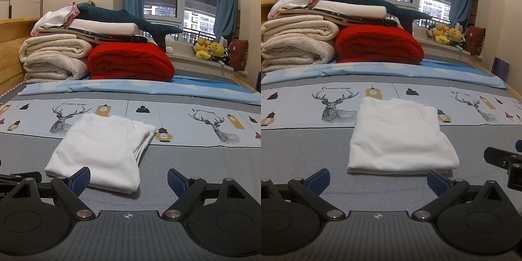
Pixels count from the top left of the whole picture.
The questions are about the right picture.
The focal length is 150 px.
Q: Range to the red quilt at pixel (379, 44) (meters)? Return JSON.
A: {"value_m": 0.791}
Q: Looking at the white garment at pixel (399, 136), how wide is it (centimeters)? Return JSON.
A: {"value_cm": 22.6}
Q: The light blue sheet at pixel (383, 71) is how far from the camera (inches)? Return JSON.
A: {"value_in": 29.7}
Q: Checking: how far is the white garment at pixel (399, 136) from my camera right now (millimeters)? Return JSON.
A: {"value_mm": 343}
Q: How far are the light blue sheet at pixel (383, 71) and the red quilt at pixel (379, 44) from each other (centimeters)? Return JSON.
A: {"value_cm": 21.2}
